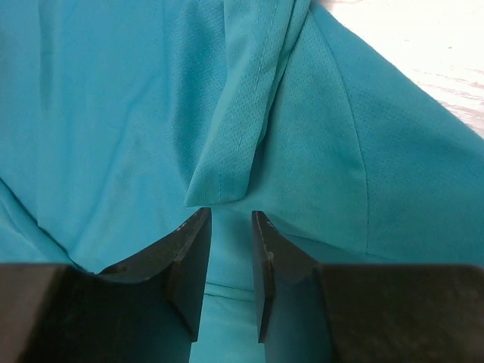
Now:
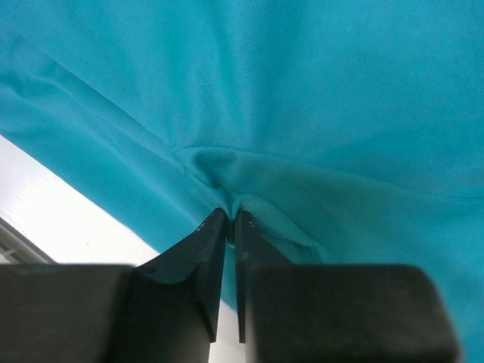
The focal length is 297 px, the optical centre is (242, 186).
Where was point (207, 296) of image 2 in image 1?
on the gripper
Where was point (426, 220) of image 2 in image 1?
out of view
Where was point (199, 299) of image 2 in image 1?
on the gripper
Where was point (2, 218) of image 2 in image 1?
out of view
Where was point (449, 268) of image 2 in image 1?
out of view
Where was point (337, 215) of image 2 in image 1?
out of view
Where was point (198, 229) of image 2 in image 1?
on the gripper
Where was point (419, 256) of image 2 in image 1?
out of view
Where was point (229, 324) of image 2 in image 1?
out of view
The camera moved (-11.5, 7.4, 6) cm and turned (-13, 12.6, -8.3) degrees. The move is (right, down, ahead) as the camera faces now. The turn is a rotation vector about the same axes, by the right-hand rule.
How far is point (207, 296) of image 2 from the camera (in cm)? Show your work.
In image 1: it moves with the camera, so can't triangulate
Depth ≈ 9.4 cm
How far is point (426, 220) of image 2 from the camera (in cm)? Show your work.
In image 1: out of view, so can't triangulate
Depth ≈ 13.3 cm
